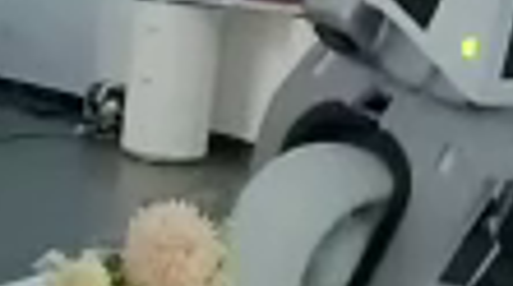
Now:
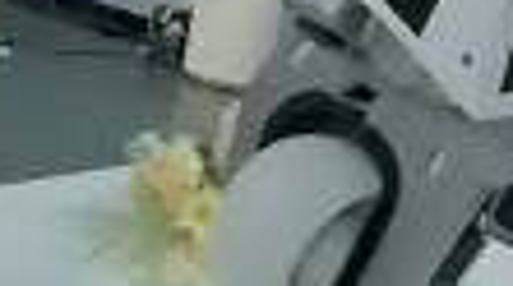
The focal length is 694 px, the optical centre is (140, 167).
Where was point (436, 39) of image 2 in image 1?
moved
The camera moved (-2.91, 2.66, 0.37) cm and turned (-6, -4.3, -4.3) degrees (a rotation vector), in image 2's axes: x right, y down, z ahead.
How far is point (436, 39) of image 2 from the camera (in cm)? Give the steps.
Match in image 1: it moved, so can't triangulate
Depth by eye: about 16.6 cm
